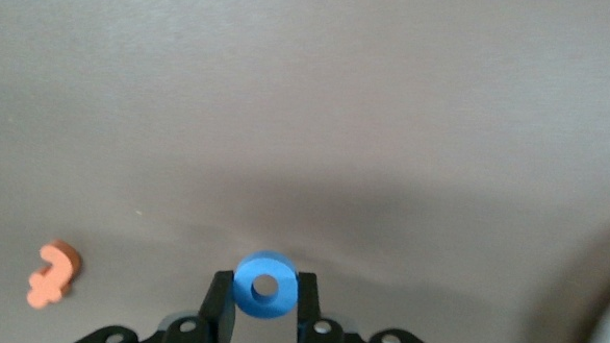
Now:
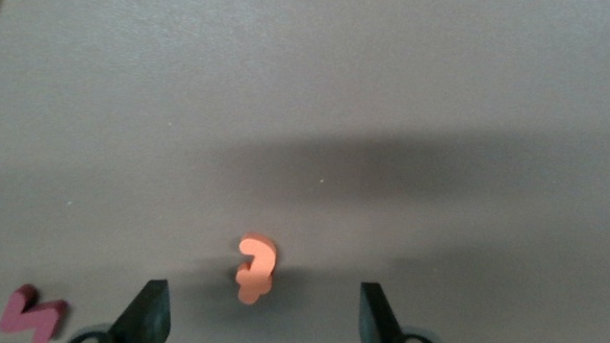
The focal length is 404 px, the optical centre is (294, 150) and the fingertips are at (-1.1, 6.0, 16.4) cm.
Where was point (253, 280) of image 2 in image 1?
[45, 285]
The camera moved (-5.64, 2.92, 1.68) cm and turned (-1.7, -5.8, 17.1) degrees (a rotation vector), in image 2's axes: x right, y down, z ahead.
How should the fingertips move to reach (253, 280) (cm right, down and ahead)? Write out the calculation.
Match in image 1: (45, 285)
Lens distortion: small
With the camera's turn undone = (45, 285) rotated by (1.7, 5.8, -17.1) degrees = (145, 323)
Parallax in x = 145 - 253 = -108 px
Pixels from centre = 145 - 294 = -149 px
Depth = (focal length * move right - pixels from centre * move ahead) / parallax = (404 * (-5.64) - (-149) * 1.68) / (-108) = (-2278.56 - (-250.32)) / (-108) = -2028.24 / (-108) = 18.8 cm
Right of the camera = (x - centre x) * depth / focal length = (253 - 294) * 18.8 / 404 = -1.9 cm
Down from the camera = (y - centre y) * depth / focal length = (280 - 150) * 18.8 / 404 = 6.0 cm
From the fingertips = (right, down, depth) - fingertips = (-1.9, 6.0, 18.8) - (-1.1, 6.0, 16.4) = (-0.8, 0.0, 2.4) cm
Between the fingers? no
